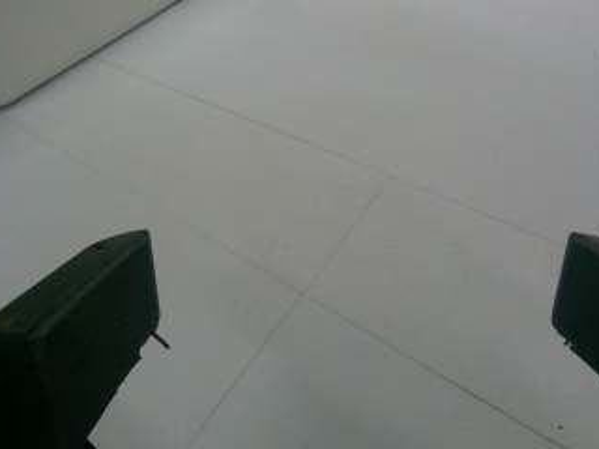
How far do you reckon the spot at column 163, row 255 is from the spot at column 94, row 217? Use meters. 0.062 meters
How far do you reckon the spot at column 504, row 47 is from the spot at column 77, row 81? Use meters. 0.353 meters
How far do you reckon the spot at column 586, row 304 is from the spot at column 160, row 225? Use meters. 0.223 meters
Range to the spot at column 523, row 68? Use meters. 0.288 meters
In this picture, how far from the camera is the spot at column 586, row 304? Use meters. 0.080 meters
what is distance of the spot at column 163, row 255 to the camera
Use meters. 0.238 meters
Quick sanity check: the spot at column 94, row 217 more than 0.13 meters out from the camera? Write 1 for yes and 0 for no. 1
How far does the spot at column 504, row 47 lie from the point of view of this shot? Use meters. 0.305 meters
